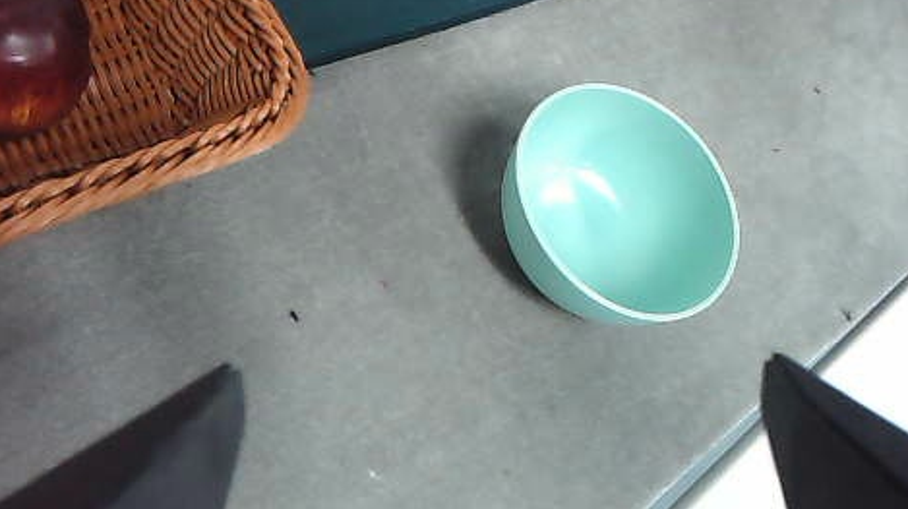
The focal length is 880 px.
**How far away is the basket seen at column 196, row 86 from the hand's fingertips? [inches]**
11.4

